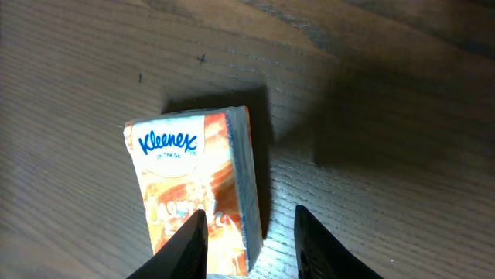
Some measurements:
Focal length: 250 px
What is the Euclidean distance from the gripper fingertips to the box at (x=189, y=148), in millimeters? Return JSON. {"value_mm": 38}
